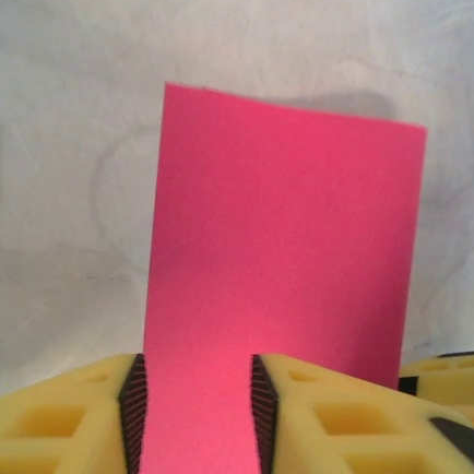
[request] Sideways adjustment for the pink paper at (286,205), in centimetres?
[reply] Looks like 2.8 centimetres right.
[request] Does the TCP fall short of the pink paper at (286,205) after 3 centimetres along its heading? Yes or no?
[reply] Yes.
